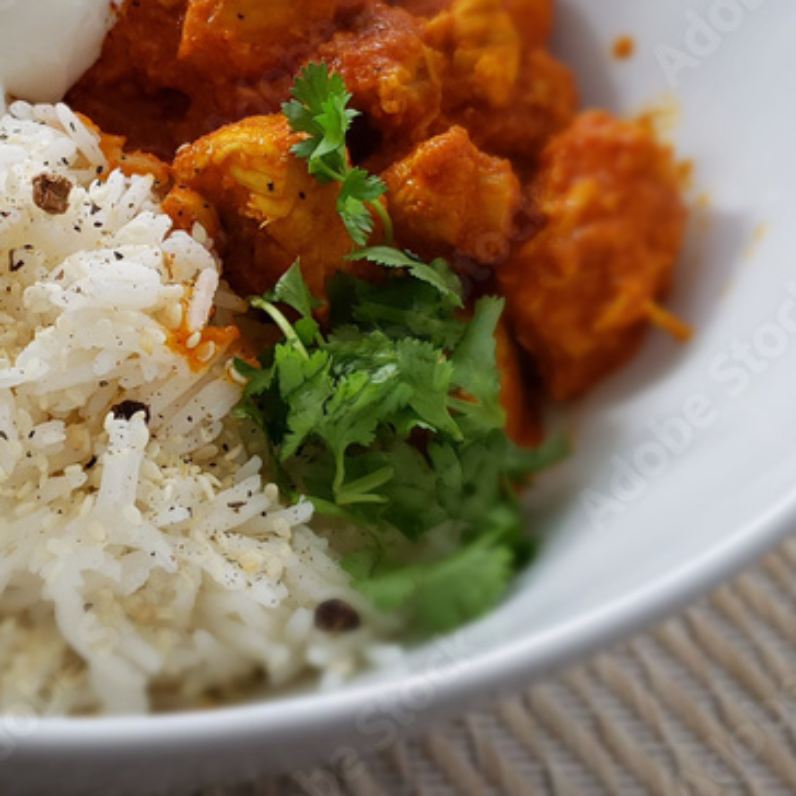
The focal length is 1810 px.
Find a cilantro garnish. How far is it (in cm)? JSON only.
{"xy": [390, 401], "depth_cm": 19.5}
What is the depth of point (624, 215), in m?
0.223
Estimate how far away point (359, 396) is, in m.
0.193
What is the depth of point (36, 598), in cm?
19.2
